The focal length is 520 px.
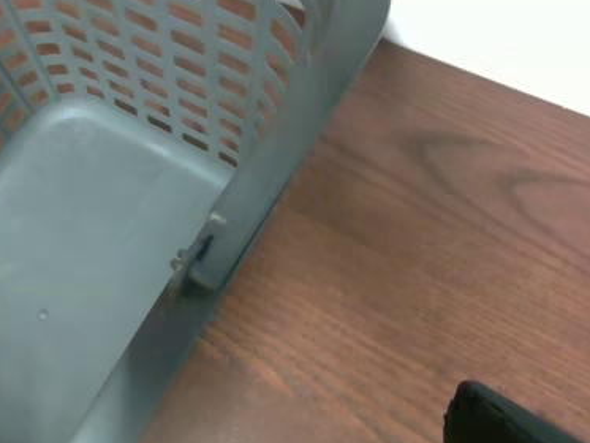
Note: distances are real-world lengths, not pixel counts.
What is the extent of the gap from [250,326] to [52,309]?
0.540ft

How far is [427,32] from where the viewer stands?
519 millimetres

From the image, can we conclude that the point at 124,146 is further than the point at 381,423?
Yes

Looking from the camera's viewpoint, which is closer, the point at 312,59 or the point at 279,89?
the point at 312,59

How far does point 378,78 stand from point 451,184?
12.7 centimetres

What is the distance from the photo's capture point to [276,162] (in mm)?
170

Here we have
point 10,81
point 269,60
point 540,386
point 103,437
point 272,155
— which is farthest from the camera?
point 540,386

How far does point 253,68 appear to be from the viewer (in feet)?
1.003

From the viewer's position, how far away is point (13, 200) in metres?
0.420

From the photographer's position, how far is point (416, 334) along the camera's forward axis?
438 millimetres

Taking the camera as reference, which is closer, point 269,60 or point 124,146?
point 269,60

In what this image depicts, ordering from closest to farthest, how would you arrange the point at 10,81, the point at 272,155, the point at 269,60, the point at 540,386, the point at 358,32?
1. the point at 272,155
2. the point at 358,32
3. the point at 269,60
4. the point at 10,81
5. the point at 540,386

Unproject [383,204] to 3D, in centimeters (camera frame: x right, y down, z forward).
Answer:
(7.7, -1.5, 47.7)

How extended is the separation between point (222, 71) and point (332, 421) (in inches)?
10.81

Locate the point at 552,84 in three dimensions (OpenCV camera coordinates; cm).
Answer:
(23.5, -12.7, 51.4)

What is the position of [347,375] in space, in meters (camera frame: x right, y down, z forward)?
(0.040, 0.123, 0.420)

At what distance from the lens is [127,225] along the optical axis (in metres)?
0.427

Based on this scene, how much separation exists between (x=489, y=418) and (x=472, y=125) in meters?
0.459

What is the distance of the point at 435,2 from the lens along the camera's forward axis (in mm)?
485

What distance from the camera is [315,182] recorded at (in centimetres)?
47.9

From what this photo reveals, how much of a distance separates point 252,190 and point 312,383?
28.8 centimetres

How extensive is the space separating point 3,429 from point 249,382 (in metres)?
0.196

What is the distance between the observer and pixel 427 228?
1.549 ft
